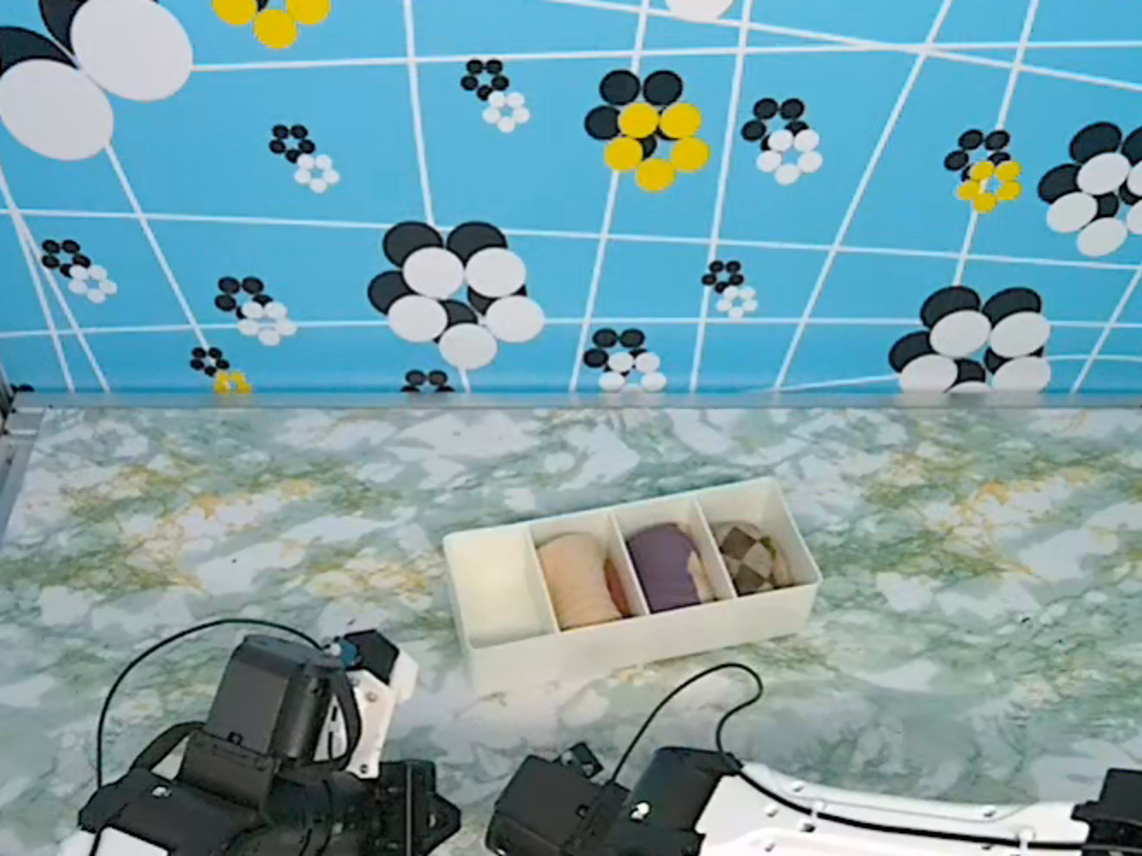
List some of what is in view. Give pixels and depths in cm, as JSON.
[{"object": "brown patterned rolled sock", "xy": [747, 551], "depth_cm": 104.9}, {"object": "pink rolled sock", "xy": [583, 591], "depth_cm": 101.7}, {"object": "purple rolled sock", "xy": [661, 553], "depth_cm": 104.8}, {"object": "white divided organizer tray", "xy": [568, 579], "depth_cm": 102.2}]
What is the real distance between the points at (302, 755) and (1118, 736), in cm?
66.8
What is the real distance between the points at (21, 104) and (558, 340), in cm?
50.4
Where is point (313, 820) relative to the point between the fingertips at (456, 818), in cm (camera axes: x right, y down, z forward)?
-7.3, -3.1, -13.2
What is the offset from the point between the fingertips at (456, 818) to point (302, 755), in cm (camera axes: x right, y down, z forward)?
-7.6, -7.1, -15.3
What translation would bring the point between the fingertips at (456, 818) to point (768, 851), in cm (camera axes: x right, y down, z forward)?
15.6, -4.7, -26.1
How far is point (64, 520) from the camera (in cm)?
114.3
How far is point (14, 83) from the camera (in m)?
1.006
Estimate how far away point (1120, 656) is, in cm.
104.0
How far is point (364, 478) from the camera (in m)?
1.171
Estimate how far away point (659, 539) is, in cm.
106.8
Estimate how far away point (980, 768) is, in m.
0.981
